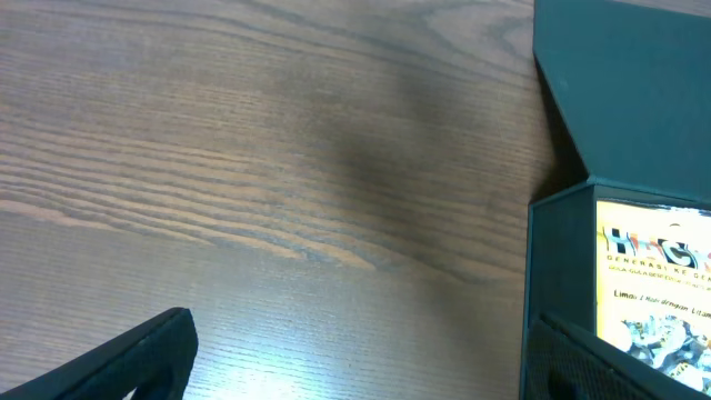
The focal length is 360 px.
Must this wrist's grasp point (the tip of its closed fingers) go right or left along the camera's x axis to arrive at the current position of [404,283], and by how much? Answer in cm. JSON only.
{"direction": "right", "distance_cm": 4.0}

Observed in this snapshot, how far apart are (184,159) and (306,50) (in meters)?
0.152

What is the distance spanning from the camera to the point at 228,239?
301mm

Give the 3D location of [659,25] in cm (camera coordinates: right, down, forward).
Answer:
(32.2, -18.8, 38.2)

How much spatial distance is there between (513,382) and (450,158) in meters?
0.196

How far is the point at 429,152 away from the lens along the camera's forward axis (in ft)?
1.089

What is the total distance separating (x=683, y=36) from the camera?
380 mm

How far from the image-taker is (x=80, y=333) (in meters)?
0.277

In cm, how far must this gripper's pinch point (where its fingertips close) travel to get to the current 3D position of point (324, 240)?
21.3

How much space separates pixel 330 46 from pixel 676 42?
364mm

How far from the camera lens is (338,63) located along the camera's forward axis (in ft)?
1.136

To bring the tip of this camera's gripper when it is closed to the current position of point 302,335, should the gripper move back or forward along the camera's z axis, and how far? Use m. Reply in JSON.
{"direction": "forward", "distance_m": 0.193}

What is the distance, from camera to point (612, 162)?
0.869ft

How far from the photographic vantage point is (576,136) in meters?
0.282

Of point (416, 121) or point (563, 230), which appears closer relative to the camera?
point (563, 230)

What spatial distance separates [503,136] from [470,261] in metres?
0.125

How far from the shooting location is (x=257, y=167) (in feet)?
1.041

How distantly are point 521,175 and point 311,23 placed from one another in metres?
0.249

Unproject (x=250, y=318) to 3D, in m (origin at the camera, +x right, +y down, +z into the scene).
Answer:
(-0.087, 0.094, 0.289)

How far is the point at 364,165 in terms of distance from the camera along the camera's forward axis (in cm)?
32.5

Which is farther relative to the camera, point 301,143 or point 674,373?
point 301,143

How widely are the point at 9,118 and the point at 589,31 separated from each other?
559 mm

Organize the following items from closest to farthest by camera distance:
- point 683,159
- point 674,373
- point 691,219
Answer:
1. point 674,373
2. point 691,219
3. point 683,159

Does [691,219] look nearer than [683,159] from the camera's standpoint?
Yes

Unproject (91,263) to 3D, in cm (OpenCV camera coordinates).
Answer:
(-21.6, 5.1, 28.9)

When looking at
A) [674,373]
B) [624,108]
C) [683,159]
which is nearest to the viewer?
[674,373]

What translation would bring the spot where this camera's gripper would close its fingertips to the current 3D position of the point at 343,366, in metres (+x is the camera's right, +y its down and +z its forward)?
(-0.011, 0.098, 0.190)
